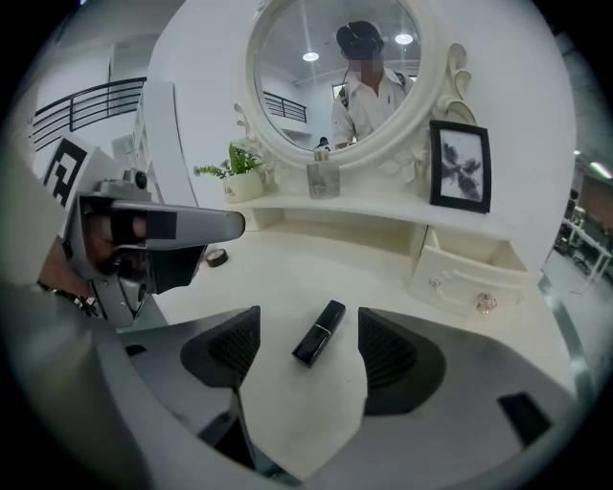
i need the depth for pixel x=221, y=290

22.6 centimetres

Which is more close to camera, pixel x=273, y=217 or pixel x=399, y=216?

pixel x=399, y=216

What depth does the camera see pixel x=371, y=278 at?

20.7 centimetres

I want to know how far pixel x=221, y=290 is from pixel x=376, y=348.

25.3 centimetres

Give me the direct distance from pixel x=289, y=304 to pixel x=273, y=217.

31.6 centimetres

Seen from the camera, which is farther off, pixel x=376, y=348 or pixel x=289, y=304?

pixel x=289, y=304

